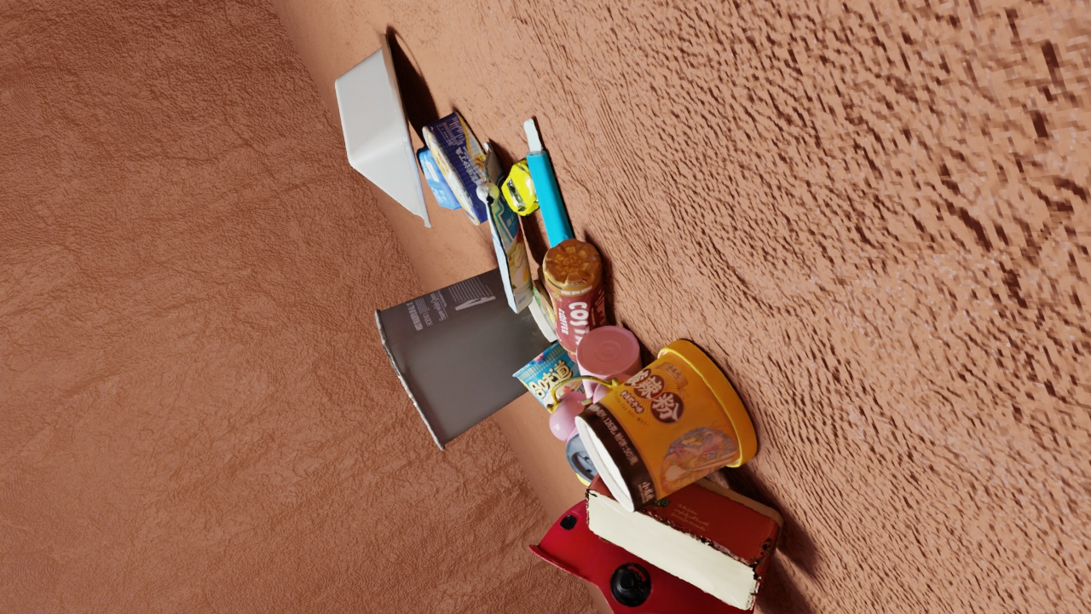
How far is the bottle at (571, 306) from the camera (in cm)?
82.5
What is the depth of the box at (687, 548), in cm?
70.7
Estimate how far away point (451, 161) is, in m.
0.98
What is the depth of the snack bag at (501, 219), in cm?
94.2
